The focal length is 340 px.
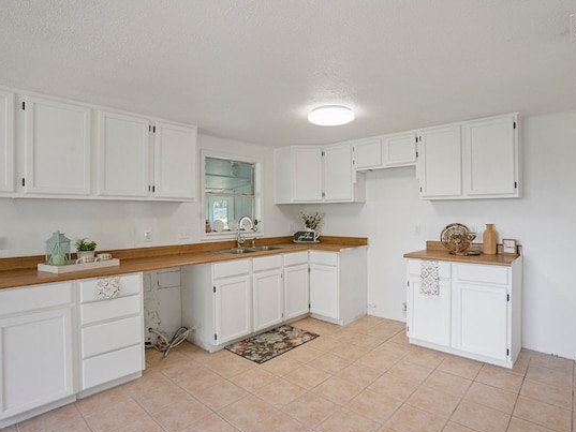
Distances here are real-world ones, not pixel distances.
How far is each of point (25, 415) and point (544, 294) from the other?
4154mm

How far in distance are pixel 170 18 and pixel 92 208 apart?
2.06 meters

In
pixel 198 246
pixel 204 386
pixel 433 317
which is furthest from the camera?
pixel 198 246

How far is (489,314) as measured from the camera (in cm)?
278

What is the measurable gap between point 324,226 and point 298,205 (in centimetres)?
51

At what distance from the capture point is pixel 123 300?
8.60 ft

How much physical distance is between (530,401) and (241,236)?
3.15m

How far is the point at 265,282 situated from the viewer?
3.64m

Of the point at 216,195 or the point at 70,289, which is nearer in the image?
the point at 70,289

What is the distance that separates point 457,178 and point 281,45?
7.39 feet

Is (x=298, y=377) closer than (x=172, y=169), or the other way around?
(x=298, y=377)

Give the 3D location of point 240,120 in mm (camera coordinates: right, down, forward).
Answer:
(-433, -892, 3210)

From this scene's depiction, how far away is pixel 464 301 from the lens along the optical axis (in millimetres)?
2912

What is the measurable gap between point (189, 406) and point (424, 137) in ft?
10.4

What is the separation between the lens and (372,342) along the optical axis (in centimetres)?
339

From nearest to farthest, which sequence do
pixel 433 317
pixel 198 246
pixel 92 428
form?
pixel 92 428 → pixel 433 317 → pixel 198 246

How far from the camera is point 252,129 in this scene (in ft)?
11.6

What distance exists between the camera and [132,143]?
2972 millimetres

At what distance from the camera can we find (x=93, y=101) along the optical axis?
2685 millimetres

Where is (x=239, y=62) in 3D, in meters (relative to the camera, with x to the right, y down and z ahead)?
(-0.27, -0.89, 1.99)

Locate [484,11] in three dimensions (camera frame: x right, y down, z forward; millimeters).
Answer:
(866, -901, 1455)

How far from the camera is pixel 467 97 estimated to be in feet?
8.18
